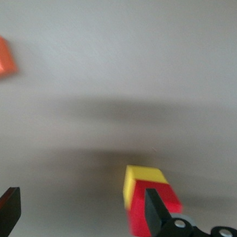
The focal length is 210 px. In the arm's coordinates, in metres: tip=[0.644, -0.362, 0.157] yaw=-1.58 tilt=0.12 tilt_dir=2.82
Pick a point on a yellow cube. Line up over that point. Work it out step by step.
Yellow cube: pixel (143, 176)
Going straight down, the gripper lands at: (93, 132)
Offset right in the image ≈ 0.072 m
Offset up in the image ≈ -0.056 m
Image right, in the arm's axes = (cos(yaw), sin(yaw)) = (cos(-1.58), sin(-1.58)) = (-0.009, -1.000)
Image up, in the arm's axes = (-sin(yaw), cos(yaw)) = (1.000, -0.009)
Move = offset right * image right + offset up * image up = 0.072 * (-0.009, -1.000) + (-0.056) * (1.000, -0.009) = (-0.057, -0.071) m
Goal = tip + move = (0.644, -0.362) + (-0.057, -0.071) = (0.587, -0.433) m
Distance to move = sqrt((-0.057)^2 + (-0.071)^2) = 0.091 m
Already lined up (within 0.02 m)? 0.091 >= 0.02, so no
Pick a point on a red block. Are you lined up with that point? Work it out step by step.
Red block: pixel (138, 214)
Going straight down, the gripper lands at: (93, 132)
Offset right in the image ≈ 0.057 m
Offset up in the image ≈ -0.076 m
Image right, in the arm's axes = (cos(yaw), sin(yaw)) = (cos(-1.58), sin(-1.58)) = (-0.009, -1.000)
Image up, in the arm's axes = (-sin(yaw), cos(yaw)) = (1.000, -0.009)
Move = offset right * image right + offset up * image up = 0.057 * (-0.009, -1.000) + (-0.076) * (1.000, -0.009) = (-0.077, -0.056) m
Goal = tip + move = (0.644, -0.362) + (-0.077, -0.056) = (0.567, -0.418) m
Distance to move = sqrt((-0.077)^2 + (-0.056)^2) = 0.095 m
Lined up (within 0.02 m)? 0.095 >= 0.02, so no
